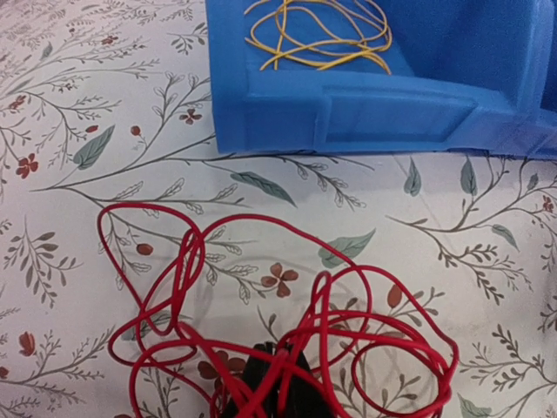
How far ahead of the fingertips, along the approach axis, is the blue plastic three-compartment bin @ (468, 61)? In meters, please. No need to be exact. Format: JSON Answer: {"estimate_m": 0.09}
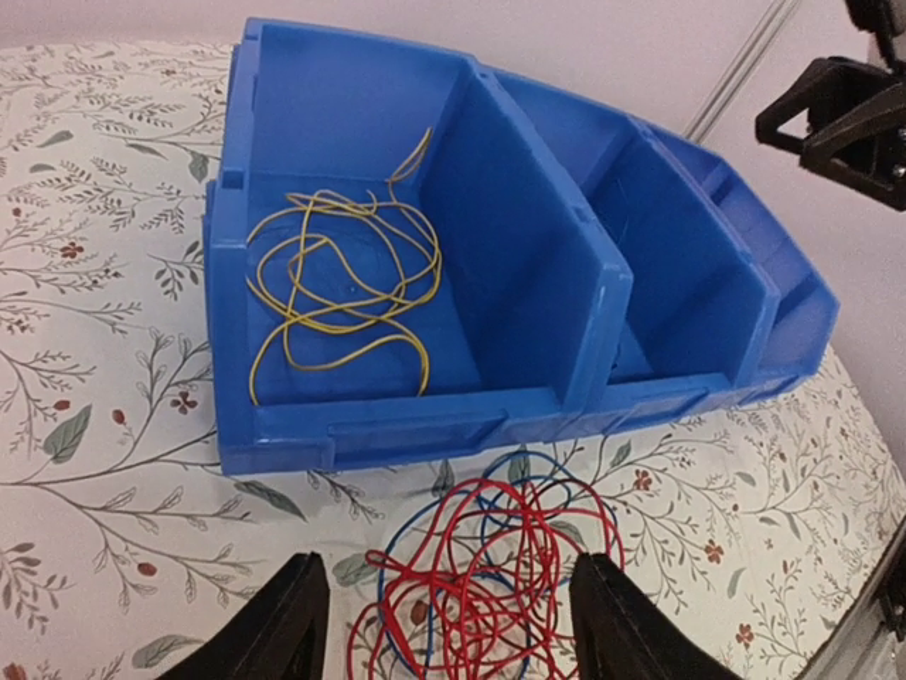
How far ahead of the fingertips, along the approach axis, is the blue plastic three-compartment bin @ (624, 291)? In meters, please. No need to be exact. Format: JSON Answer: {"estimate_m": 0.12}
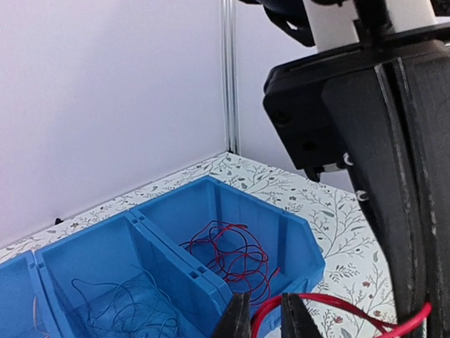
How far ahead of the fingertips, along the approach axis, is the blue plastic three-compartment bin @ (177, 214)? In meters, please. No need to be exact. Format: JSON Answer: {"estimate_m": 0.29}
